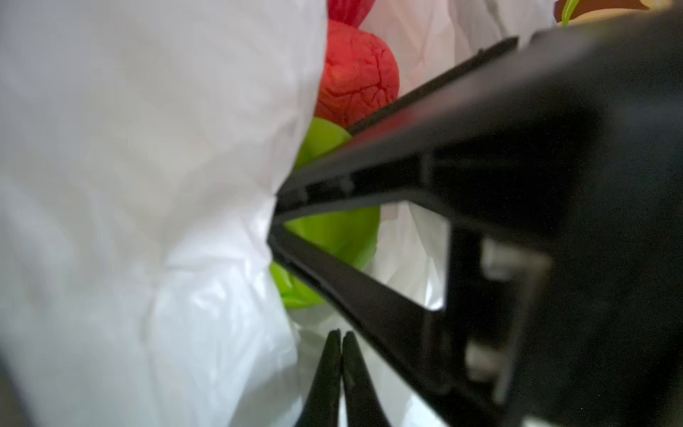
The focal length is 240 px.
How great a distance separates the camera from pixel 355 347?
8.3 cm

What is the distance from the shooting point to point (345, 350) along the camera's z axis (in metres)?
0.08

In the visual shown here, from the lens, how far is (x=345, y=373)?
0.238 ft
